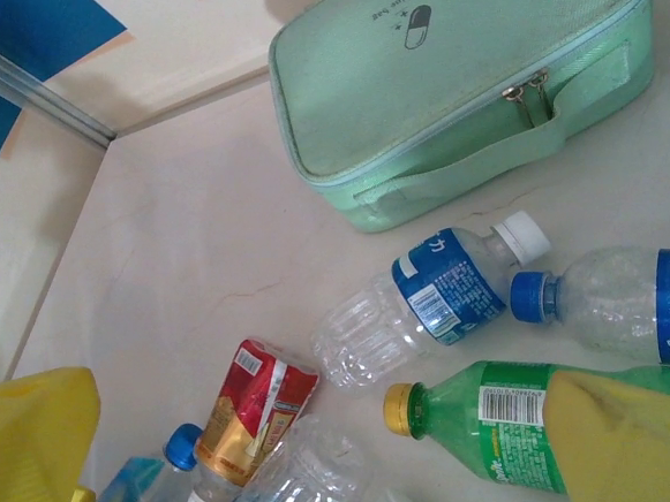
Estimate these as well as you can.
Starting at the red-labelled bottle at column 254, row 409 in the picture, which direction, right or left, leads horizontally to the green yellow-capped bottle at column 479, row 426? right
After a horizontal flip of the picture, would the green yellow-capped bottle at column 479, row 426 sit further to the left or right than the red-labelled bottle at column 254, row 409? left
Rejecting the object shown lower in the frame, which of the red-labelled bottle at column 254, row 409 or the blue-labelled white-capped bottle at column 438, row 294 would be chosen? the blue-labelled white-capped bottle
